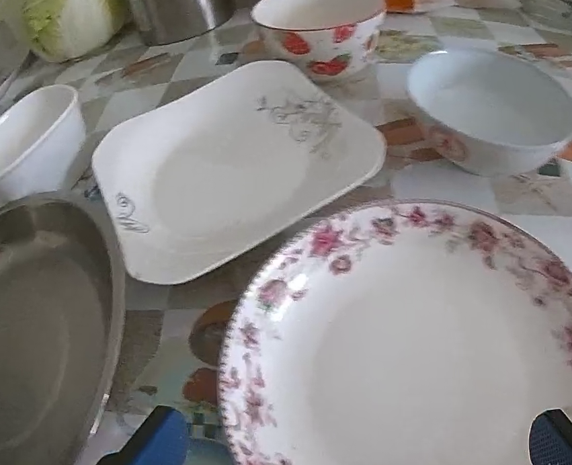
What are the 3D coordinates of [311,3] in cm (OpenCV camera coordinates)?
(1.6, -22.3, 35.7)

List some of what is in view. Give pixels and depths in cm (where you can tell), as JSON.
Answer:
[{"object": "plain white bowl", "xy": [29, 138]}, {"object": "large steel plate", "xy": [12, 340], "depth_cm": 23.4}, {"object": "floral-rimmed plate", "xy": [415, 380], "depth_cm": 17.7}, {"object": "strawberry bowl", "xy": [318, 27]}, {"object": "square white plate", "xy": [234, 165], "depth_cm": 28.4}]

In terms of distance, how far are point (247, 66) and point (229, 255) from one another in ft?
0.605

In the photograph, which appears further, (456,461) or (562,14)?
(562,14)

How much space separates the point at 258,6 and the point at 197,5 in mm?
149

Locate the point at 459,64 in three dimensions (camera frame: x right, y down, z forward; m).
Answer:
(0.119, -0.126, 0.263)

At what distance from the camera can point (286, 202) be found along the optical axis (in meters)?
0.251

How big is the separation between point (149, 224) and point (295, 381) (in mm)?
138

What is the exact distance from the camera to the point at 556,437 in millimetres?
72

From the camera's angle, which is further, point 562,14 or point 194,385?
point 562,14

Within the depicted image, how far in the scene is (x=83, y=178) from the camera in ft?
1.060

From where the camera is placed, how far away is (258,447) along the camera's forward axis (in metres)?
0.157

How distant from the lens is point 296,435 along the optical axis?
0.552 feet

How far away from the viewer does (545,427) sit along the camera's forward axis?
0.256ft

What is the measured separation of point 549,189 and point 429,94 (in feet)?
0.346

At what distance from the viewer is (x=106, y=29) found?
47.0cm

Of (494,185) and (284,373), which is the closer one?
(284,373)

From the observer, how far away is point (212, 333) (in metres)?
0.214
